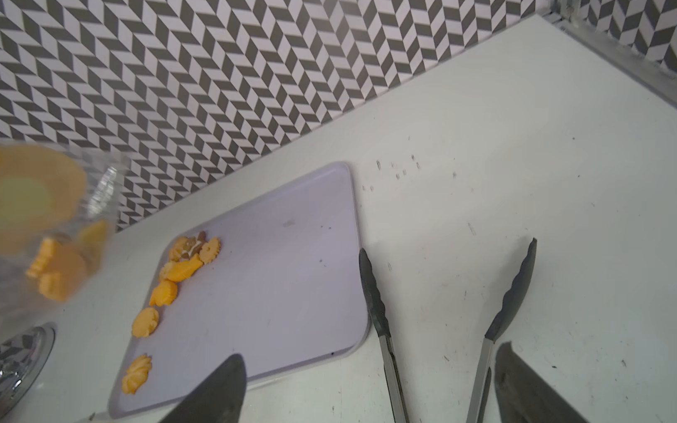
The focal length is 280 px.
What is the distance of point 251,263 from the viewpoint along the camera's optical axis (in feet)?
1.328

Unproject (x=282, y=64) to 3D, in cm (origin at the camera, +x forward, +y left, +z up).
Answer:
(48.5, 9.5, 24.0)

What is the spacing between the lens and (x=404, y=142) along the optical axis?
401 millimetres

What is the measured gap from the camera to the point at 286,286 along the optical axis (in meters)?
0.355

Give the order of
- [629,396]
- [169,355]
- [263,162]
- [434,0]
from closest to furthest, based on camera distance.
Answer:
[629,396], [169,355], [434,0], [263,162]

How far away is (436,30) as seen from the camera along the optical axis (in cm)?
46.8

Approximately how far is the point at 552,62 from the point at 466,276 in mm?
313

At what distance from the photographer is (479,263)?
0.268 meters

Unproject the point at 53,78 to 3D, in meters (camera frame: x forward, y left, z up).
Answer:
(0.462, 0.460, 0.201)

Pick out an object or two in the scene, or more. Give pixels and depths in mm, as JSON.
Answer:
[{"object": "table", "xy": [584, 207], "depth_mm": 252}]

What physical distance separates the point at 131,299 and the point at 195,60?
1.291 ft

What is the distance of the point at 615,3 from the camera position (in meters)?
0.360

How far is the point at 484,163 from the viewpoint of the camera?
324mm

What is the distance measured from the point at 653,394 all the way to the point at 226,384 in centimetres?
26.5

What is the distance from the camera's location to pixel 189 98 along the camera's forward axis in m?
0.512

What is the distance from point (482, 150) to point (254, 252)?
33.3 cm

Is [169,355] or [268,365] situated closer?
[268,365]

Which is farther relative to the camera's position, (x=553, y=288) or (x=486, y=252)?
(x=486, y=252)
